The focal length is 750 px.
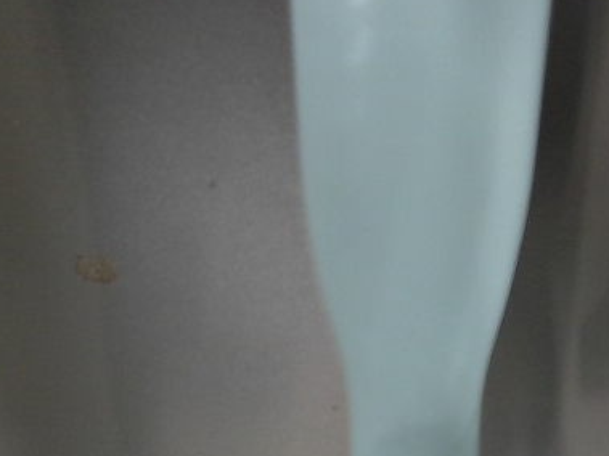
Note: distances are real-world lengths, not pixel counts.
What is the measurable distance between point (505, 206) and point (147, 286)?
0.310ft

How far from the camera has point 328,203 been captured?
0.508ft

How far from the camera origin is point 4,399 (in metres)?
0.207

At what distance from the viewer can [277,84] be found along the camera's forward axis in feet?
0.568

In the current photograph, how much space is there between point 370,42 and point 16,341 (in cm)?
12.3

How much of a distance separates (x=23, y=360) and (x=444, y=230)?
12.2 cm

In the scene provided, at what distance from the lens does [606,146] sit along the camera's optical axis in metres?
0.172

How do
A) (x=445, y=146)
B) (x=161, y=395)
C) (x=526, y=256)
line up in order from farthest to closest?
(x=161, y=395) > (x=526, y=256) > (x=445, y=146)

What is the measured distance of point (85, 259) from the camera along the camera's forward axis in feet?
0.628

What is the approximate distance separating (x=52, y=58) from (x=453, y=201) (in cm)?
9.6

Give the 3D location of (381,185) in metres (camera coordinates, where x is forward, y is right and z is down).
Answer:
(0.144, 0.015, -0.008)

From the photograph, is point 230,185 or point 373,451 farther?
point 230,185

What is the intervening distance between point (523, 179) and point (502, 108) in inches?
0.59

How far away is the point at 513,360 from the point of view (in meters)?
0.192

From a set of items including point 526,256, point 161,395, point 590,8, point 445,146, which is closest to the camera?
point 445,146

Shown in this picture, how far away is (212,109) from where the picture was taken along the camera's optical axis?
0.579ft

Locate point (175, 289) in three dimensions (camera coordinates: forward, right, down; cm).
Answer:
(19.2, -3.2, 1.6)

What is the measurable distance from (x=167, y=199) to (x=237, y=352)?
44 millimetres

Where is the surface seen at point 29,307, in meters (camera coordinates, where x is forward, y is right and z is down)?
(0.197, -0.069, 0.021)

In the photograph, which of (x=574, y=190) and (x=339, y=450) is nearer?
(x=574, y=190)

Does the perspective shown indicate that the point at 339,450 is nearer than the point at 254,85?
No

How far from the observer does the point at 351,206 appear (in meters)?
0.148

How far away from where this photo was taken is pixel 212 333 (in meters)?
0.196
